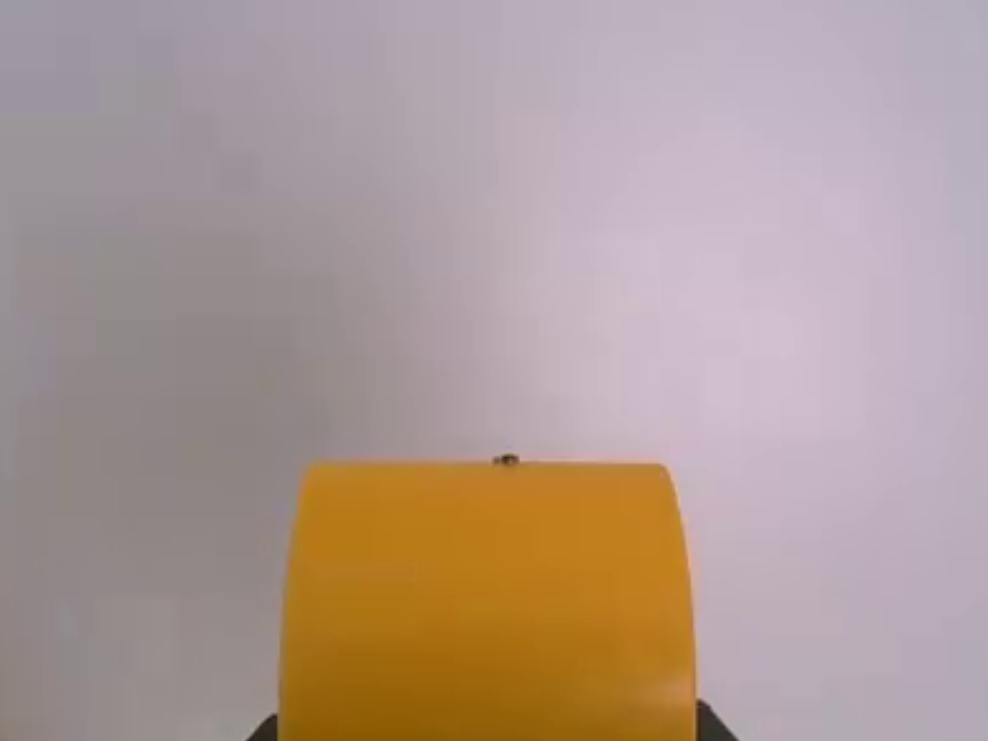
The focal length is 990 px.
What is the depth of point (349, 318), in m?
0.209
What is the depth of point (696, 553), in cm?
22.1
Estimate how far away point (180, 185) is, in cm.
20.4
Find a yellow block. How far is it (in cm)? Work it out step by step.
Location: (490, 654)
Edge pixels: (281, 732), (694, 732)
Size in pixels = 694 − 281 = 413 px
Actual size ≈ 3.2 cm
Depth = focal length × actual size ÷ size in pixels = 990 × 3.2 ÷ 413 = 7.7 cm
